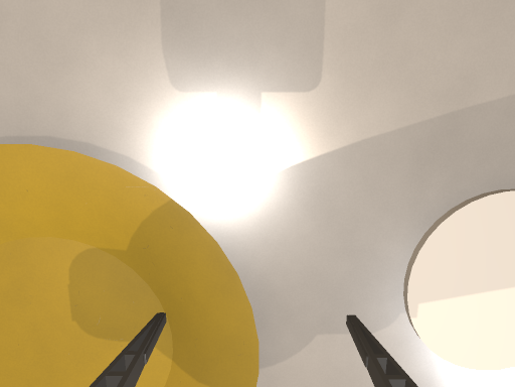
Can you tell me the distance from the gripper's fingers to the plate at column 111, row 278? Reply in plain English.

Measured at the fingertips, my distance to the plate at column 111, row 278 is 7.1 cm.

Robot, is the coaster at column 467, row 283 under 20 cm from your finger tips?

Yes.

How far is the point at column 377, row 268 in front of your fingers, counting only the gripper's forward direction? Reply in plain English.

The axial distance from the jaws to the point at column 377, row 268 is 0.8 cm.

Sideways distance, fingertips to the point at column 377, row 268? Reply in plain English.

The off-center distance of the point at column 377, row 268 from the gripper centerline is 5.9 cm to the right.

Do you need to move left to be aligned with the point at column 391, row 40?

No.

